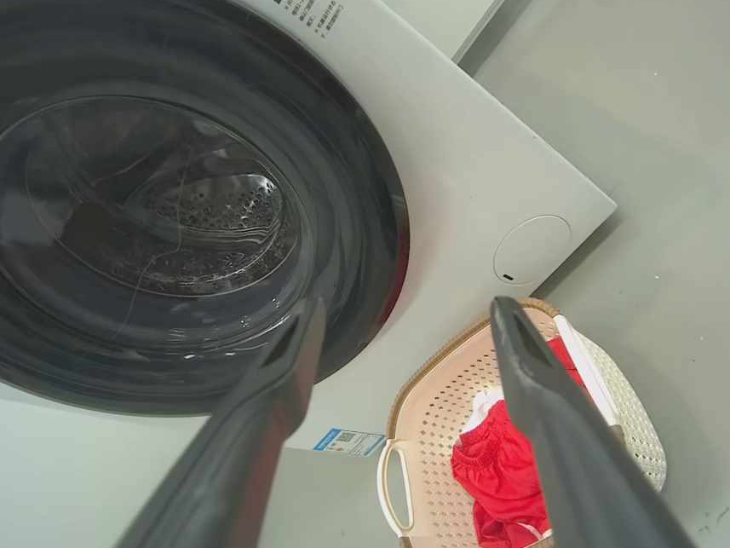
**How far does the surface at (429, 313) lie from the point of view of this shot?**
55.6 centimetres

**What's the range from the camera to the surface at (430, 447)?**
55.0 centimetres

**Compare the depth of the surface at (146, 76) and the surface at (98, 326); which is closer to the camera?**
the surface at (146, 76)

**Depth estimate for the surface at (597, 191), please.**
48.6 centimetres

**What's the camera's distance to the surface at (227, 152)?**
45.1 centimetres

**Give me the depth of the surface at (716, 79).**
47.3 centimetres

